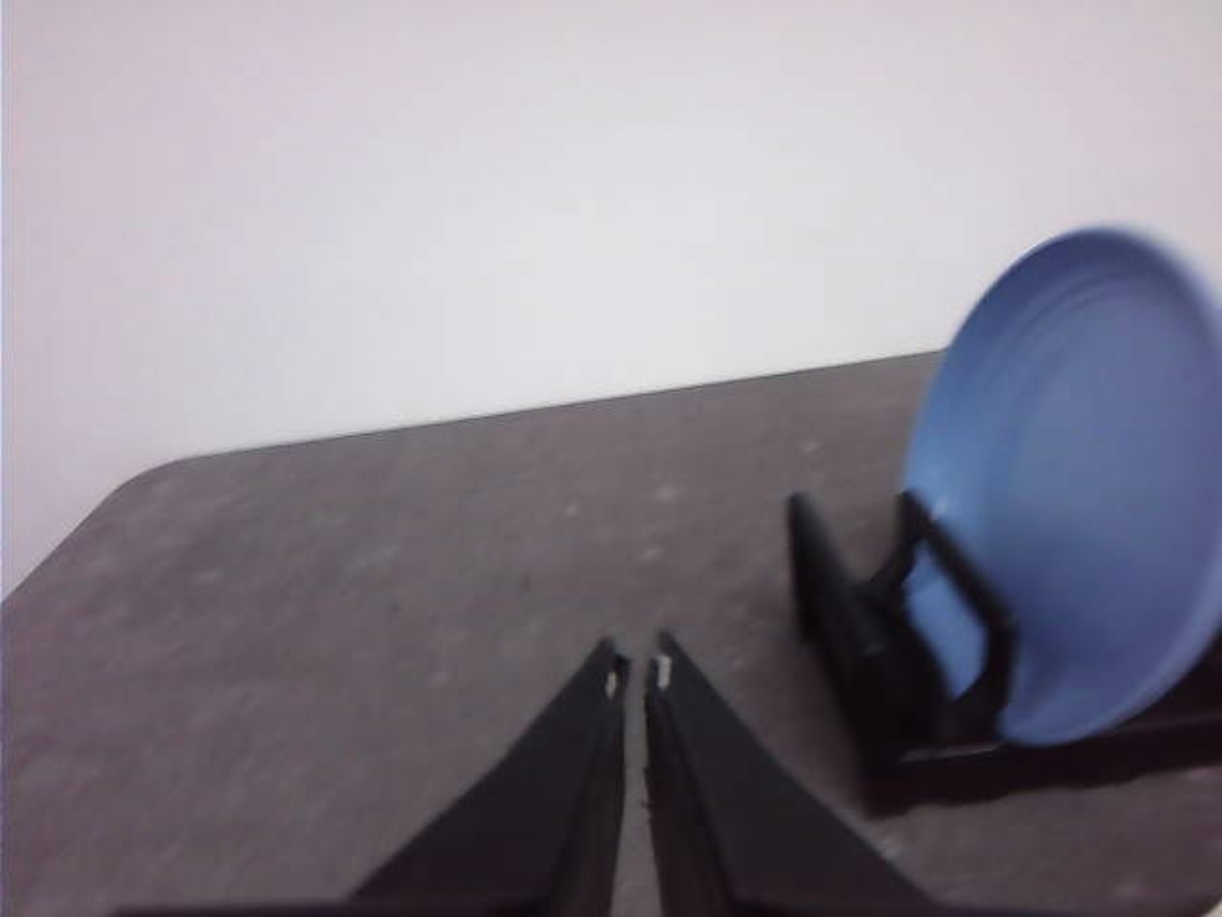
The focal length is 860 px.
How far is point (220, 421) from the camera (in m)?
0.738
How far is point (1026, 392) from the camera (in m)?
0.394
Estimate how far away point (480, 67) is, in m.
0.640
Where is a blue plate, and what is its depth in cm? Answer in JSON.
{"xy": [1066, 447], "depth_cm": 36.3}
